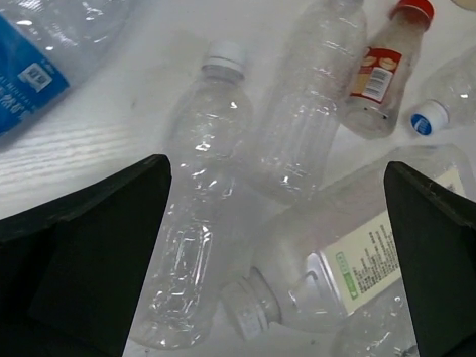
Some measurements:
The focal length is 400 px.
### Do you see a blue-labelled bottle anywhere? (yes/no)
yes

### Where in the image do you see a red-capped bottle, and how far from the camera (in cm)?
(382, 74), 34.5 cm

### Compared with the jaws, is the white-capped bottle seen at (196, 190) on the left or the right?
left

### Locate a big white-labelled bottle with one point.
(362, 250)

